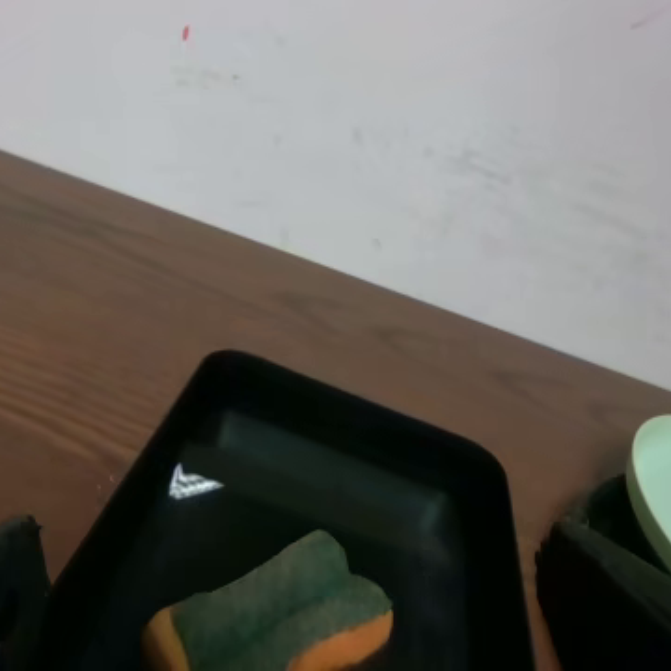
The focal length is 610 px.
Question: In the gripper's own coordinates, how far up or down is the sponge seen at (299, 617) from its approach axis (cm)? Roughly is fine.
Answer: down by 13 centimeters

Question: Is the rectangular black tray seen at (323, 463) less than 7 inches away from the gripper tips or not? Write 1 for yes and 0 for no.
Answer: 0

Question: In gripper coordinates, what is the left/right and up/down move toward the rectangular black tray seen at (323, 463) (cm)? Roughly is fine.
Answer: right by 2 centimeters, down by 16 centimeters

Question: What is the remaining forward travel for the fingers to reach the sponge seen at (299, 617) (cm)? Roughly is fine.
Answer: 10 centimeters

